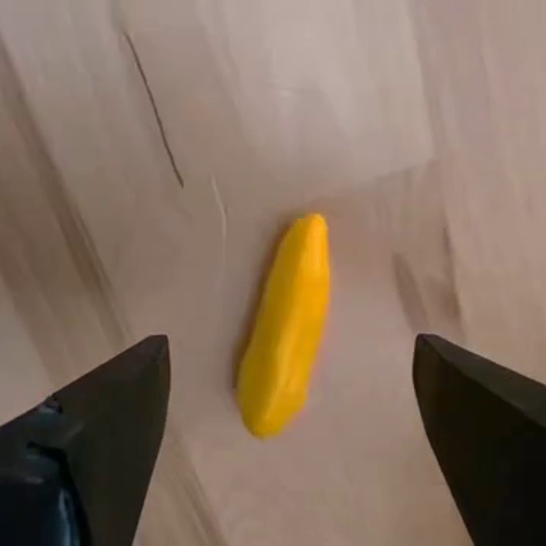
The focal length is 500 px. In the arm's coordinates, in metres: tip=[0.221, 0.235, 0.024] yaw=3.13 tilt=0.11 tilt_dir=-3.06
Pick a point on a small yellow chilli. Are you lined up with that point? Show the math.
Small yellow chilli: pixel (288, 328)
Spot straight below the gripper: (285, 309)
Error right in the image ≈ 0.000 m
Error up in the image ≈ -0.005 m
Image right, in the arm's axes = (cos(yaw), sin(yaw)) = (cos(3.13), sin(3.13)) = (-1.000, 0.012)
Image up, in the arm's axes = (-sin(yaw), cos(yaw)) = (-0.012, -1.000)
Move = error right × image right + error up × image up = 0.000 × (-1.000, 0.012) + (-0.005) × (-0.012, -1.000) = (0.000, 0.005) m
New position = tip + move = (0.221, 0.235) + (0.000, 0.005) = (0.221, 0.240) m
Length of the move = √(0.000² + 0.005²) = 0.005 m
Lined up (within 0.02 m)? 0.005 < 0.02, so yes
